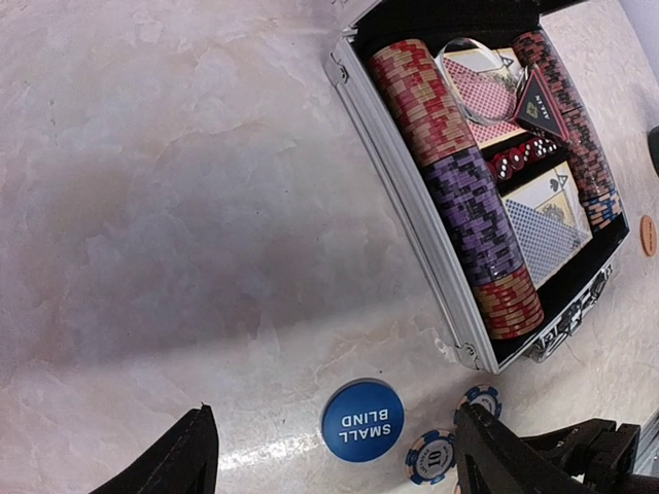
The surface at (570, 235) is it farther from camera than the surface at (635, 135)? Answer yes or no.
No.
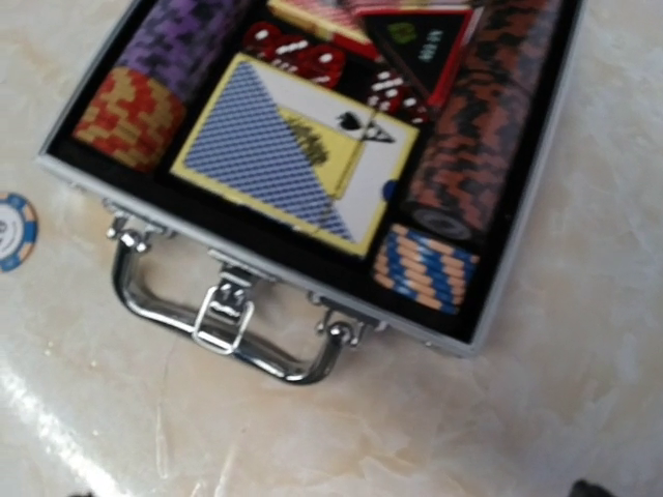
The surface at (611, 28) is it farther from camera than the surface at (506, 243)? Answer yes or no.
Yes.
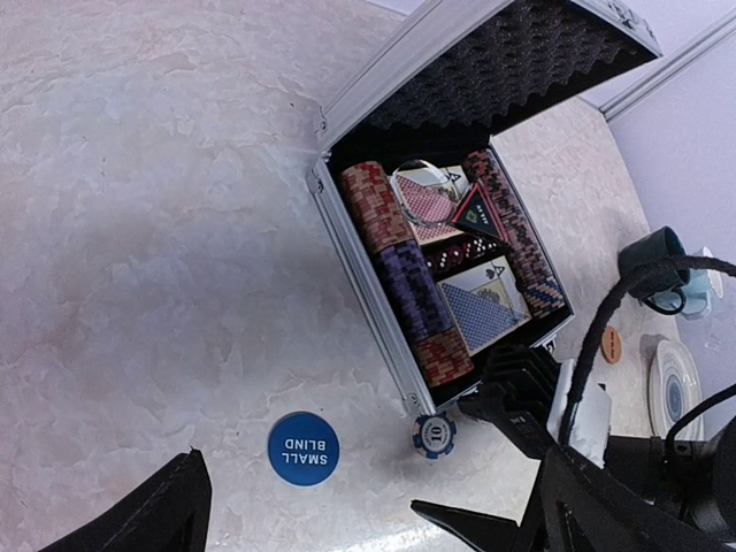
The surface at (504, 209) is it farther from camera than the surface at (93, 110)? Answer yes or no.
Yes.
